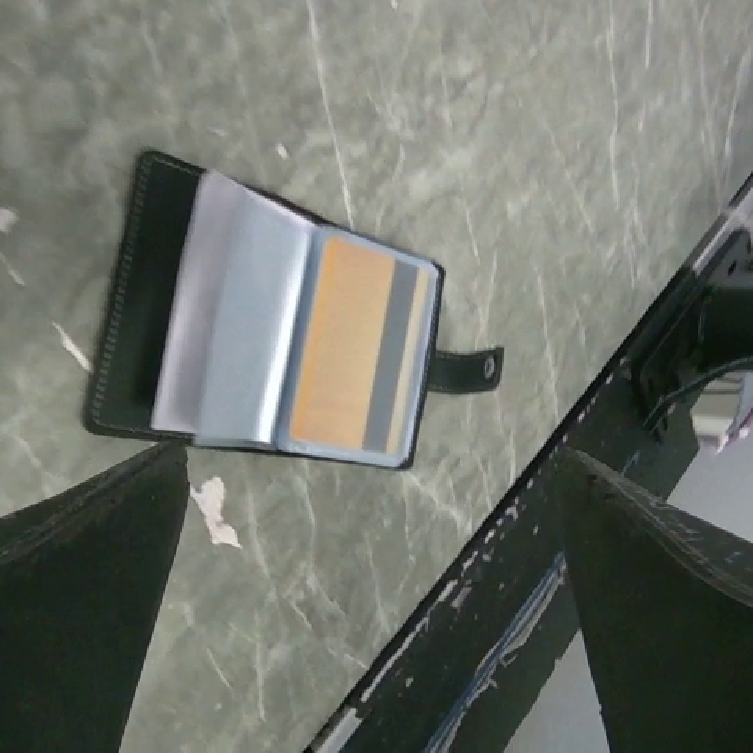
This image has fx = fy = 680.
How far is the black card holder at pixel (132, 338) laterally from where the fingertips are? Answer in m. left 0.090
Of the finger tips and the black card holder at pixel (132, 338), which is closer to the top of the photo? The black card holder at pixel (132, 338)
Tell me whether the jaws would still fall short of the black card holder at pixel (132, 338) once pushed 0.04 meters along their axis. Yes
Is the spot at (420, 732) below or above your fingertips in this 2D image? Below
